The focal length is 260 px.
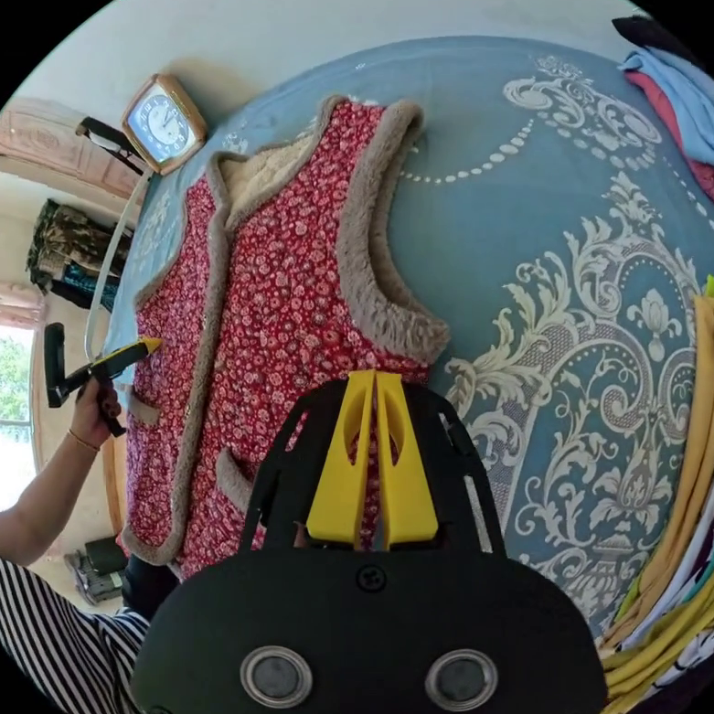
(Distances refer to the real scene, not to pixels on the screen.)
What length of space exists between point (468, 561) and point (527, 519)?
14.3 cm

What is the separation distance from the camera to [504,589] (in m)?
0.035

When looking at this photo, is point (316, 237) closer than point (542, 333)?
No

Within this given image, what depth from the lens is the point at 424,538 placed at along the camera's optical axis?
0.054m

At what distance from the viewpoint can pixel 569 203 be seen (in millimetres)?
145

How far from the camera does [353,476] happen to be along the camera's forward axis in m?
0.070

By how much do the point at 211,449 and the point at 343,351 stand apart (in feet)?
0.593

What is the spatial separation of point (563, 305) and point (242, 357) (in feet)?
0.891

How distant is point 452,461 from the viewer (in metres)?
0.073

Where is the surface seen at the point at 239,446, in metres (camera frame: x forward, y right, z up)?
(0.217, -0.111, -0.081)

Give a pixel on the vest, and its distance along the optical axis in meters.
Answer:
[278, 301], 0.222 meters

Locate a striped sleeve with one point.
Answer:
(30,612)

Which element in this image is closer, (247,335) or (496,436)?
(496,436)

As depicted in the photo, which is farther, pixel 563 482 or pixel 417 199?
pixel 417 199

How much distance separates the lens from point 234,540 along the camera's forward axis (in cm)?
19.0

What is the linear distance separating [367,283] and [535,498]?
0.189 metres

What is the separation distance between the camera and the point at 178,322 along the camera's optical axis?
31.2 centimetres

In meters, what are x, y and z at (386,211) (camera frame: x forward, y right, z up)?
(0.215, 0.025, 0.133)

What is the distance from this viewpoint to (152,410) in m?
0.293
